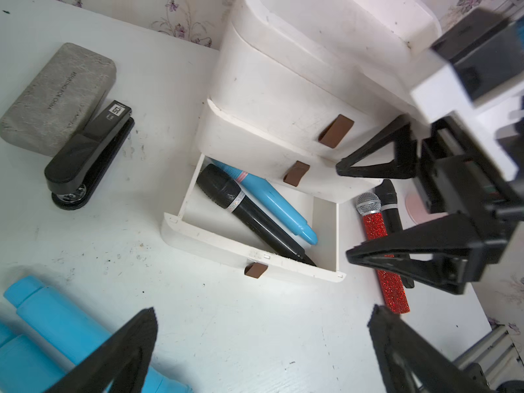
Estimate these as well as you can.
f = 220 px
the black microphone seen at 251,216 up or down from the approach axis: Down.
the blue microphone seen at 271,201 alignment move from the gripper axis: Right by 0.9 cm, then down by 8.6 cm.
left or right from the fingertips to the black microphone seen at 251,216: Left.
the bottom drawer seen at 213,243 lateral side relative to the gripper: Left.
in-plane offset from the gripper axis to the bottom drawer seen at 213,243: Left by 6.2 cm, then down by 8.0 cm.
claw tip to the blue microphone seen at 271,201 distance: 26.9 cm.
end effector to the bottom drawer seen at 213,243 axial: 14.7 cm.
